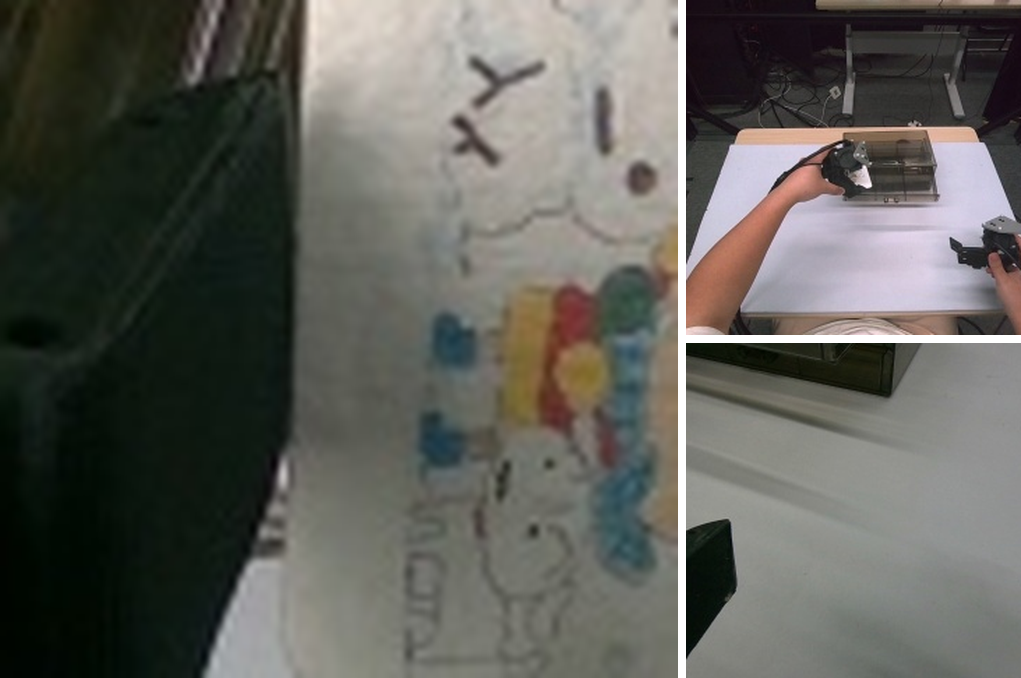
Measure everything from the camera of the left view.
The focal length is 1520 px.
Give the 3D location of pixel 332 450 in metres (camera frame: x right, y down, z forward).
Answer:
(0.000, 0.007, 0.103)

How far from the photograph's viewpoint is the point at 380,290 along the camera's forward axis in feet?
0.33

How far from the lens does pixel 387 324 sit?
0.10m

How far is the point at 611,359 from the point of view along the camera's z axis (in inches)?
3.88

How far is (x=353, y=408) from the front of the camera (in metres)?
0.10

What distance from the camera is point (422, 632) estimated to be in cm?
10.3

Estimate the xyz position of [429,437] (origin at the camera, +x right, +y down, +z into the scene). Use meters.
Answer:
(0.006, 0.006, 0.102)

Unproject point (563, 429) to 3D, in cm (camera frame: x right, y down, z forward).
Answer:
(1.5, 0.6, 10.0)

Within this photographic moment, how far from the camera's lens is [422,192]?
0.330 ft

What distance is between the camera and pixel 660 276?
9.8 centimetres

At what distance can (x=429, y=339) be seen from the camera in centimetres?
10.1

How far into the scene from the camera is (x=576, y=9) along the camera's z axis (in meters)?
0.10
